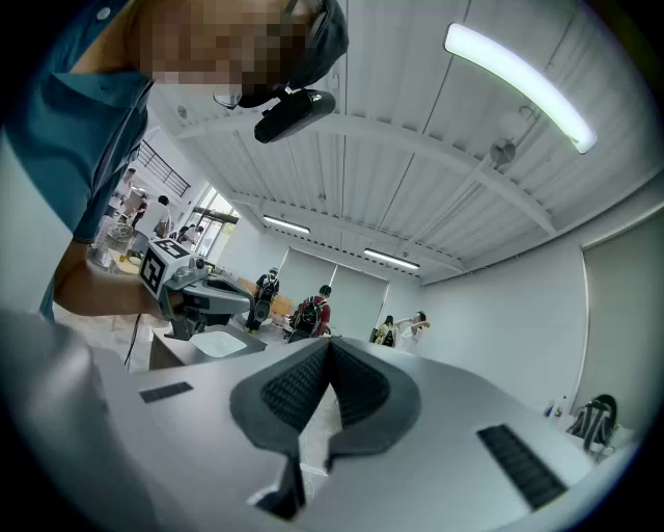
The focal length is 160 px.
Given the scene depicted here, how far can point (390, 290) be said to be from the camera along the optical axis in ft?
15.284

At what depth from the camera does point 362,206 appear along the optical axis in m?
2.450

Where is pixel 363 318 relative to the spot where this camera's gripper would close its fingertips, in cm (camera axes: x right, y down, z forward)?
(92.0, 154.3, 453.2)

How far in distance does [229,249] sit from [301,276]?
2.980 meters

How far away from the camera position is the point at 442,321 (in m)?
3.081

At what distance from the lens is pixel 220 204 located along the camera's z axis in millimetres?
5997

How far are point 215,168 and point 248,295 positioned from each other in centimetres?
391.2

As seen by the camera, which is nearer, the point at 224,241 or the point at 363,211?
the point at 363,211

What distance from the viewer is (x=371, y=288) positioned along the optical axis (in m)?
4.819

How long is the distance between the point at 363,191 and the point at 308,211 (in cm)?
139.8

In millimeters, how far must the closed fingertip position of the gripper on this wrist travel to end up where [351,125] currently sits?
1642

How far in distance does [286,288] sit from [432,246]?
13.877ft

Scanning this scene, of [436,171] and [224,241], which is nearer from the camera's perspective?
[436,171]

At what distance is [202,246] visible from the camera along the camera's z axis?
17.836ft

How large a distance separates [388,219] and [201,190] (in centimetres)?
874.0

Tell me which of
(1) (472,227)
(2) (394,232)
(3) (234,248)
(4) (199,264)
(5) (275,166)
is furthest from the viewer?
(3) (234,248)

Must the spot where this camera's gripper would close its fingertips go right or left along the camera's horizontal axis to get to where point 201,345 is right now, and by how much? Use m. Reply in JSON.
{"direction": "left", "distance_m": 0.983}

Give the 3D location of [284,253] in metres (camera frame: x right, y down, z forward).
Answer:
(-1.617, -0.440, 5.046)

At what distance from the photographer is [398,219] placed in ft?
7.905

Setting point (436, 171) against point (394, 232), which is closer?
point (436, 171)

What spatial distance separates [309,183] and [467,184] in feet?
7.065

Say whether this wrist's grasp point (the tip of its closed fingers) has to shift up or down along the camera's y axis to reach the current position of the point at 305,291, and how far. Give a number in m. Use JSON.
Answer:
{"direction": "down", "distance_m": 0.748}

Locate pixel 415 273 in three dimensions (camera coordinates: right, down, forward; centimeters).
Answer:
(244.8, 22.3, 440.5)

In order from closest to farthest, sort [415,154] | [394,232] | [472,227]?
[415,154]
[472,227]
[394,232]

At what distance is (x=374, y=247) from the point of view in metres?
3.826

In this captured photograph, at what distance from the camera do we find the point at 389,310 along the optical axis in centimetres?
453.2

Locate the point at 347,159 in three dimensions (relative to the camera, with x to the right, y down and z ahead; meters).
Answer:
(0.159, -1.284, 1.677)
